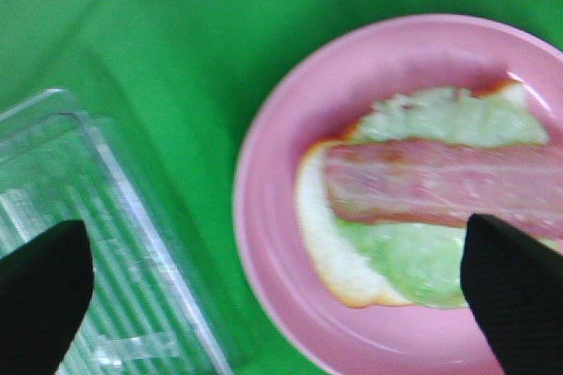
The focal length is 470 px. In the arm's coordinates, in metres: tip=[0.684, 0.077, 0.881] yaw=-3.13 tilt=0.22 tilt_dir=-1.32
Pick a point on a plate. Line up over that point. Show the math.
Plate: at (405, 55)
Going straight down, the gripper lands at: (284, 146)
Offset right in the image ~ 0.062 m
Offset up in the image ~ 0.051 m
Image right, in the arm's axes = (cos(yaw), sin(yaw)) = (cos(-3.13), sin(-3.13)) = (-1.000, -0.012)
Image up, in the arm's axes = (-sin(yaw), cos(yaw)) = (0.012, -1.000)
Move = offset right * image right + offset up * image up = 0.062 * (-1.000, -0.012) + 0.051 * (0.012, -1.000) = (-0.061, -0.052) m
Target = tip + move = (0.684, 0.077) + (-0.061, -0.052) = (0.623, 0.025) m
Length of the move = sqrt((-0.061)**2 + (-0.052)**2) = 0.080 m
Lined up already (within 0.02 m)? 0.080 >= 0.02, so no
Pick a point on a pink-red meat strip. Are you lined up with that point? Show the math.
Pink-red meat strip: at (427, 181)
Going straight down, the gripper lands at: (284, 146)
Offset right in the image ~ 0.074 m
Offset up in the image ~ -0.012 m
Image right, in the arm's axes = (cos(yaw), sin(yaw)) = (cos(-3.13), sin(-3.13)) = (-1.000, -0.012)
Image up, in the arm's axes = (-sin(yaw), cos(yaw)) = (0.012, -1.000)
Move = offset right * image right + offset up * image up = 0.074 * (-1.000, -0.012) + (-0.012) * (0.012, -1.000) = (-0.074, 0.011) m
Target = tip + move = (0.684, 0.077) + (-0.074, 0.011) = (0.610, 0.088) m
Length of the move = sqrt((-0.074)**2 + 0.011**2) = 0.075 m
Lined up (within 0.02 m)? 0.075 >= 0.02, so no
